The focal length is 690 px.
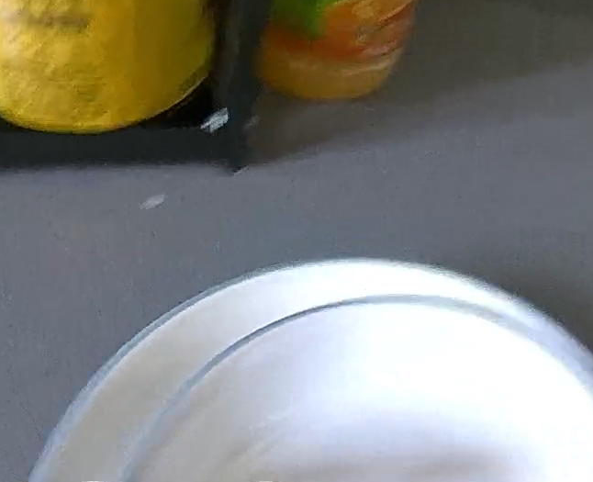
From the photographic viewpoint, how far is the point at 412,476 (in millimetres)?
194

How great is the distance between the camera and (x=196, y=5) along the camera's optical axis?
0.231 m

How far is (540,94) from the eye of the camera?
0.365 m

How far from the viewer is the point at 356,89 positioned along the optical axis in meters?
0.315

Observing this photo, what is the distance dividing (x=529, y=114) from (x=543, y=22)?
0.100m

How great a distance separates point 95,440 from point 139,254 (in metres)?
0.106

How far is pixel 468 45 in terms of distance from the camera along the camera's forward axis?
37.5 cm

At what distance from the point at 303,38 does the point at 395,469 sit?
180 mm

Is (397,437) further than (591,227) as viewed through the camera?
No

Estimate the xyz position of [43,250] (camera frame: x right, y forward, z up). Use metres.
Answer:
(-0.096, 0.250, -0.002)

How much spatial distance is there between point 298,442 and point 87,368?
0.088m

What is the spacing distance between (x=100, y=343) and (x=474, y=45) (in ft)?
0.887

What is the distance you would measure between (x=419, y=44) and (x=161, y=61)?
0.177 meters

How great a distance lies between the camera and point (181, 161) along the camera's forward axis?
0.281 metres

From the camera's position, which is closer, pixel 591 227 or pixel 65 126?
pixel 65 126

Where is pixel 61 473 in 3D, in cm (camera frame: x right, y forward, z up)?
(-5.8, 15.6, -5.7)

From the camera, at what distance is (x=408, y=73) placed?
1.142 ft

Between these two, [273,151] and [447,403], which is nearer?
[447,403]

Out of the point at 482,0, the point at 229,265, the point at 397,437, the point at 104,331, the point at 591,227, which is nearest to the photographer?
the point at 397,437

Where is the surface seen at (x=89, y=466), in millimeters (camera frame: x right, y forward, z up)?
(-51, 158, -56)

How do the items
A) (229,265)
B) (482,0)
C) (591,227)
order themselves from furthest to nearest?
1. (482,0)
2. (591,227)
3. (229,265)

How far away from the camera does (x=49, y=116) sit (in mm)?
243

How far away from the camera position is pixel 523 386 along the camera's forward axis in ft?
0.655
